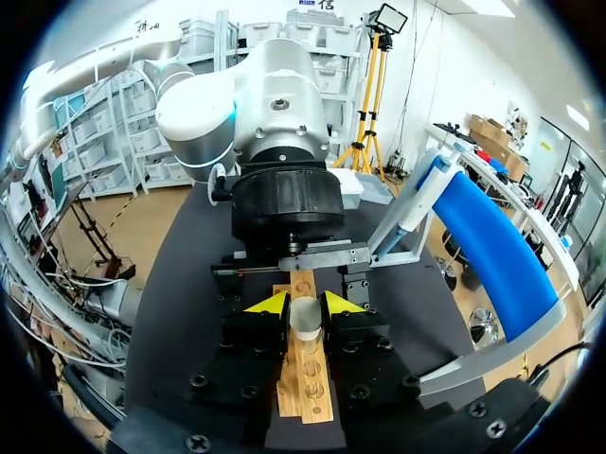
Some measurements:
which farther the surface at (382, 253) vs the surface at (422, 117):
the surface at (422, 117)
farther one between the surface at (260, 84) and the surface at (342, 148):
the surface at (342, 148)
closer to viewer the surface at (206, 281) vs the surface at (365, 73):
the surface at (206, 281)
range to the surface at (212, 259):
40.2 cm
